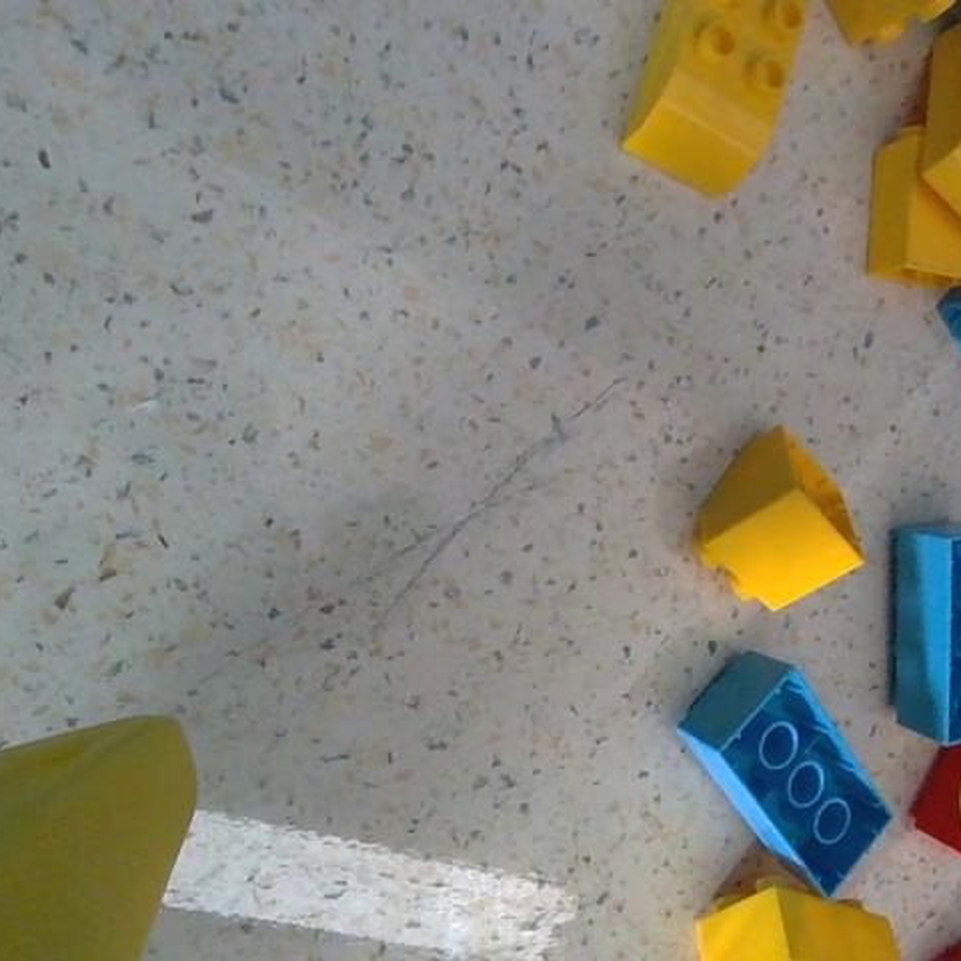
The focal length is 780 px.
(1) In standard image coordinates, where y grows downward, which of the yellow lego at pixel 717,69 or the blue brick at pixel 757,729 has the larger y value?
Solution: the blue brick
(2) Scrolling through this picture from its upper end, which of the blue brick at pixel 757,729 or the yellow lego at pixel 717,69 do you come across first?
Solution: the yellow lego
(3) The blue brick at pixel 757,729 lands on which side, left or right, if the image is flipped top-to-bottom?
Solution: right
